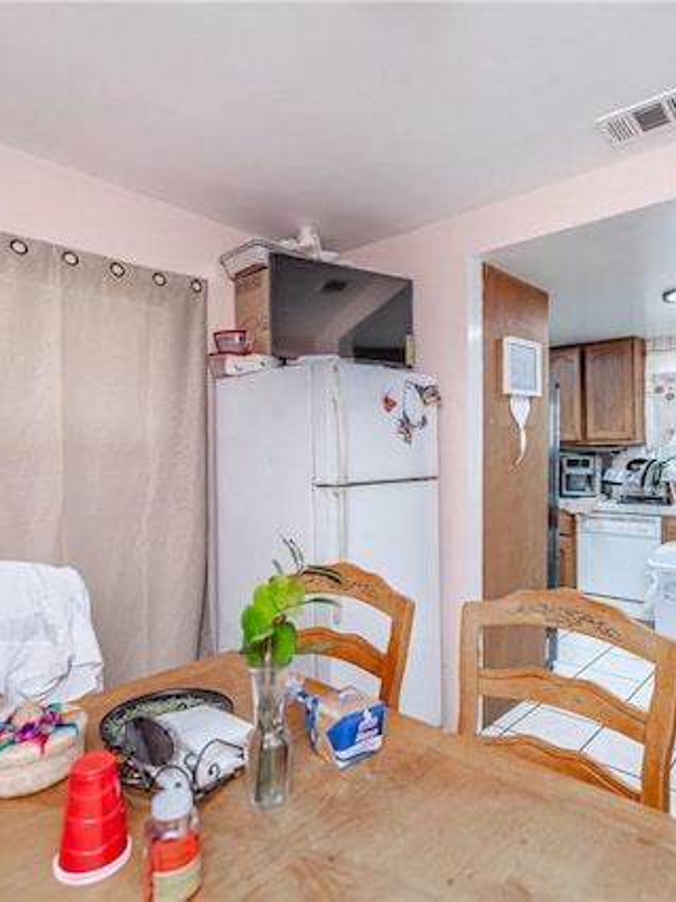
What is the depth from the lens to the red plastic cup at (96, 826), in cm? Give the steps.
Edge pixels: (105, 749), (82, 885)
Actual size across the view ≈ 18.6 cm
Size in the image = √((105 − 82)² + (885 − 749)²) = 138 px
Focal length ≈ 550 px
Depth = focal length × actual size / size in the image = 550 × 18.6 / 138 = 74.1 cm
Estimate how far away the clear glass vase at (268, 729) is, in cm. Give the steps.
Edge pixels: (271, 666), (269, 808)
Actual size across the view ≈ 22.5 cm
Size in the image = √((271 − 269)² + (808 − 666)²) = 142 px
Depth = focal length × actual size / size in the image = 550 × 22.5 / 142 = 87.1 cm
